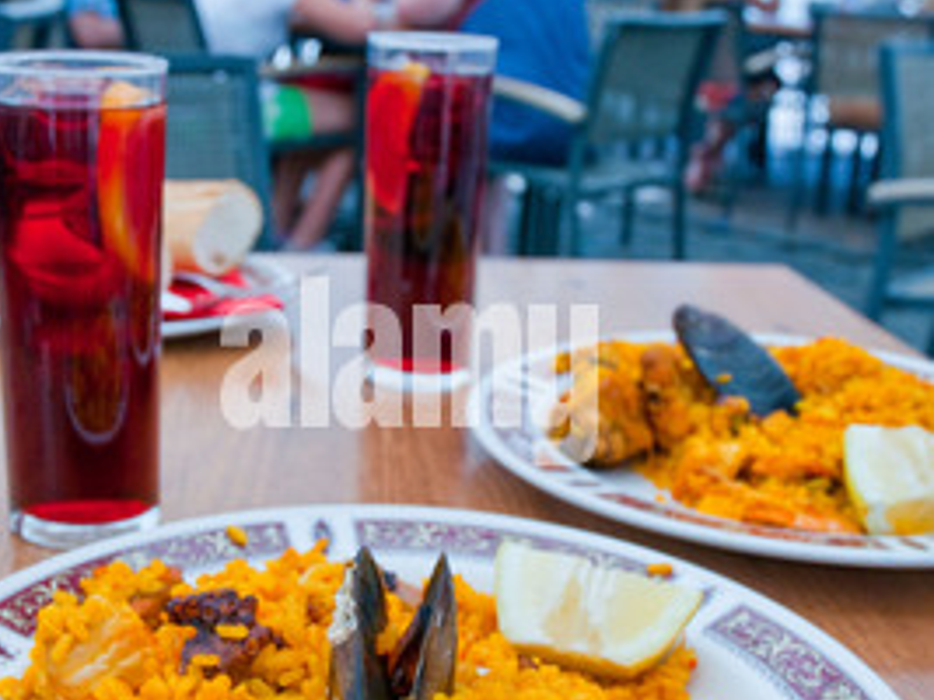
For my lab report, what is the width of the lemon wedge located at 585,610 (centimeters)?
3.1 centimeters
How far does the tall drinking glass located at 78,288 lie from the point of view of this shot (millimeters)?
665 millimeters
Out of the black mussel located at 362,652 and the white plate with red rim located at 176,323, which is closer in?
the black mussel
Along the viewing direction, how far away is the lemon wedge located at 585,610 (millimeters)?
592 millimeters
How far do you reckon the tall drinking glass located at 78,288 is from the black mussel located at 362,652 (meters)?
0.191 meters
